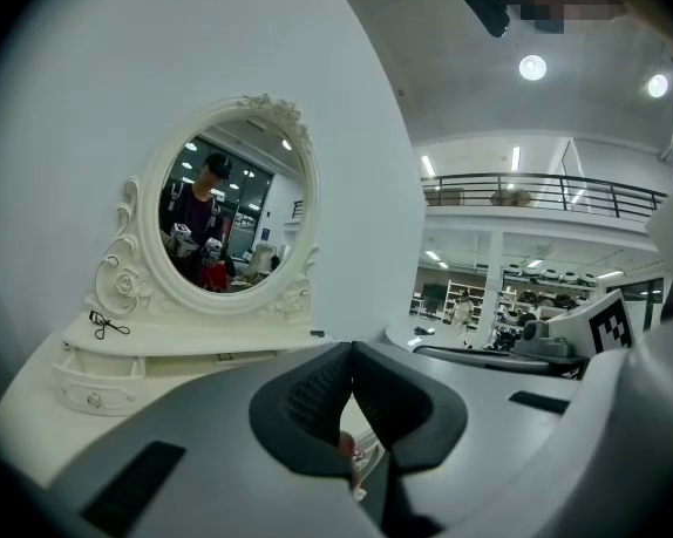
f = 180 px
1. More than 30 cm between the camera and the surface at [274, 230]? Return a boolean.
true
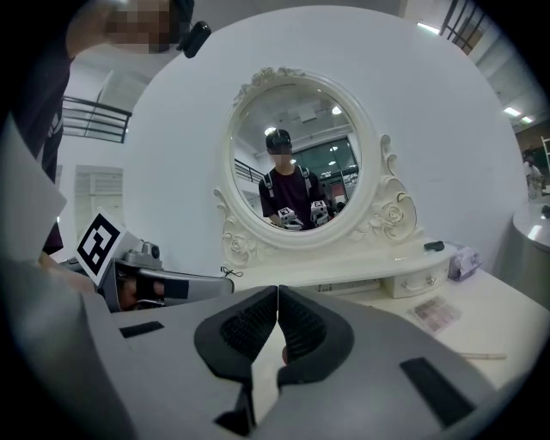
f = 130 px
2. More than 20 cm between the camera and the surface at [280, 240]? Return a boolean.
true
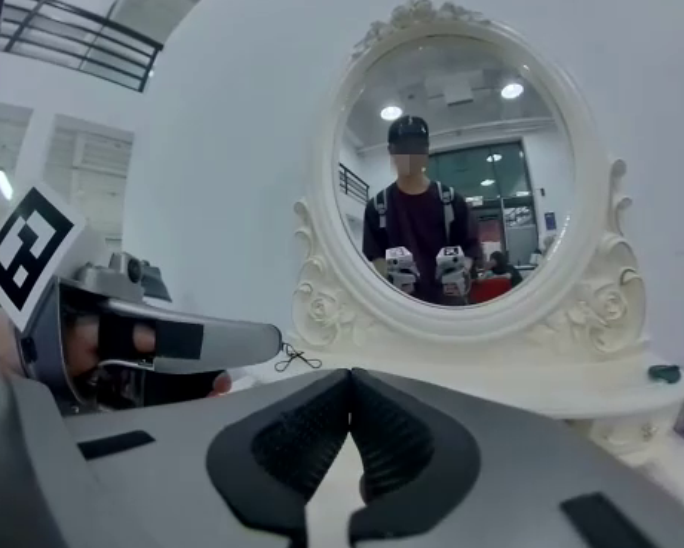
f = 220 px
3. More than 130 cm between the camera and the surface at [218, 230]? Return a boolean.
false
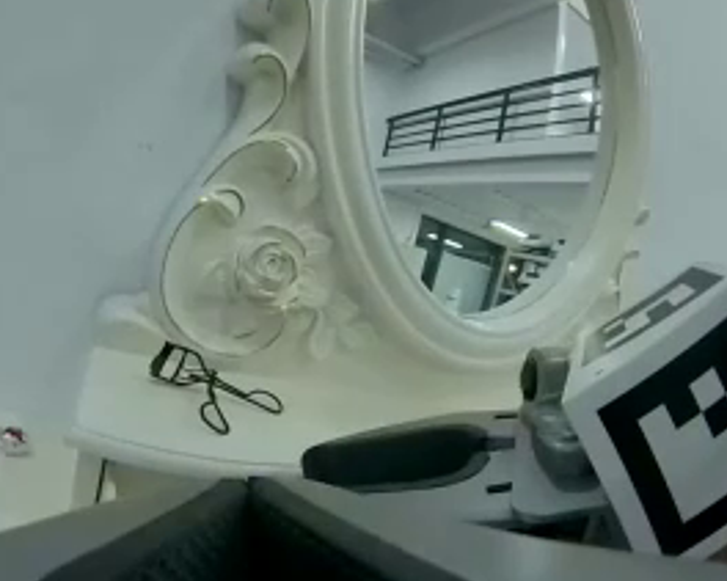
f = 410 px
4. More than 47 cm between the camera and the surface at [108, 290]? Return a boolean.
false
